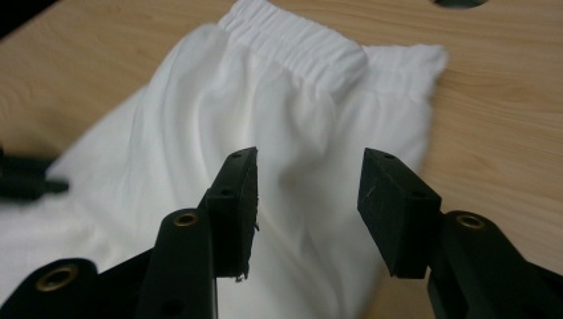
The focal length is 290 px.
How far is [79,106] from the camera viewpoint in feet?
0.935

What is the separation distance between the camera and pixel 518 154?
0.536ft

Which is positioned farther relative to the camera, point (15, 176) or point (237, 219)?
point (15, 176)

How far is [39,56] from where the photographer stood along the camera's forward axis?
1.202 feet

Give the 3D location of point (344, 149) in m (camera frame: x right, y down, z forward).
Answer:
(0.041, -0.006, 0.187)

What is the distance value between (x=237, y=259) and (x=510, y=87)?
20.9cm

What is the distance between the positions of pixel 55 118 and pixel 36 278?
0.295 m

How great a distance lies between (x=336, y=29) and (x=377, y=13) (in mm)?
40

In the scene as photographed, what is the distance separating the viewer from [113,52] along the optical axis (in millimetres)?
328

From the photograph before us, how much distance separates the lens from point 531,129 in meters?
0.169

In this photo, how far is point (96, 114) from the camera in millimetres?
272

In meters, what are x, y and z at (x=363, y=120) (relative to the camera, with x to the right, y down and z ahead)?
(0.056, -0.026, 0.195)

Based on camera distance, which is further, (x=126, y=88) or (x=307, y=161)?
(x=126, y=88)

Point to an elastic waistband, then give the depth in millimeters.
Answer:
(296, 43), 245 millimeters

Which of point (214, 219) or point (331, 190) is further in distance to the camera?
point (331, 190)

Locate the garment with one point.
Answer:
(199,133)

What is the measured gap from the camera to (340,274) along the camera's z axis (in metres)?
0.143

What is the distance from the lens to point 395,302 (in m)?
0.143

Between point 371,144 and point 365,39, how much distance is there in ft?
0.362
